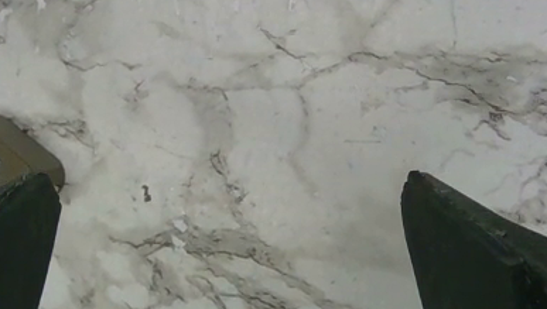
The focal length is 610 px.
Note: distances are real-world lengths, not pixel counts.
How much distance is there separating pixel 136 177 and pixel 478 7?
0.197 meters

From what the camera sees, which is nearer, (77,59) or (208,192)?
(208,192)

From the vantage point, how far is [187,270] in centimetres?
33.4

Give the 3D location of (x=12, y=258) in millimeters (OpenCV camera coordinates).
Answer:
(-52, 21, 121)

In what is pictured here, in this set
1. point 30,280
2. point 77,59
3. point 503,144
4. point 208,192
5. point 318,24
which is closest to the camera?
point 30,280

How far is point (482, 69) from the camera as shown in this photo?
0.279m

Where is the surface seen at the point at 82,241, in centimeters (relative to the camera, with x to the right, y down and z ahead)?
(-11.1, 5.0, 35.5)

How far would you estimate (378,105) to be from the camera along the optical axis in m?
0.295

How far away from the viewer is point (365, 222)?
0.988ft

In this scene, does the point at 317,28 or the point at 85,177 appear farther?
the point at 85,177

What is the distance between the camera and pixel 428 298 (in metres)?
0.132

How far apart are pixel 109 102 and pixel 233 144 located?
80mm

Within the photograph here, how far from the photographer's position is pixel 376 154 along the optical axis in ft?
0.975

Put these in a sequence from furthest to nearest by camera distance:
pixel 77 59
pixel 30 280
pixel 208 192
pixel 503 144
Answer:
pixel 77 59
pixel 208 192
pixel 503 144
pixel 30 280

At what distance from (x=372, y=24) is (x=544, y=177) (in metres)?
0.103

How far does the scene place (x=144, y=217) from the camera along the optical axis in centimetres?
34.1

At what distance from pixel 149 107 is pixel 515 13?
0.191 metres

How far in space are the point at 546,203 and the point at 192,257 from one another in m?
0.176

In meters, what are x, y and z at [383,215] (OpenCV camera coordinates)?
(0.052, 0.028, 0.298)

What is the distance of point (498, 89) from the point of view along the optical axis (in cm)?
27.7

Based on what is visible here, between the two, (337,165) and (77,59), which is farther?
(77,59)

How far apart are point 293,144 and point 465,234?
0.205 metres

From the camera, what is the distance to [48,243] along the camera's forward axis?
144 mm
